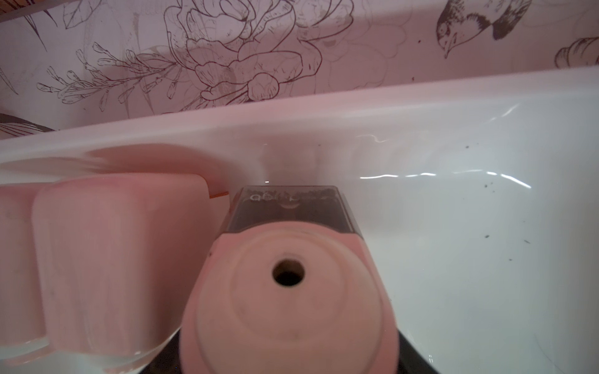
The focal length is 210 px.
the pale pink pencil sharpener at [254, 312] left-right offset (centimeters): 0.9 to the left
